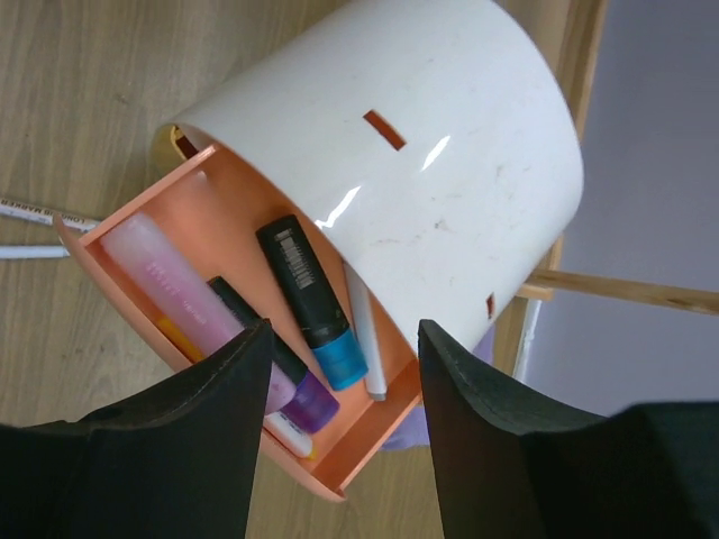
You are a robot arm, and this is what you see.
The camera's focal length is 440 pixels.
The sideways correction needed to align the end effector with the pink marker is nine centimetres to the left.
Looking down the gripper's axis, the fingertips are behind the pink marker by five centimetres.
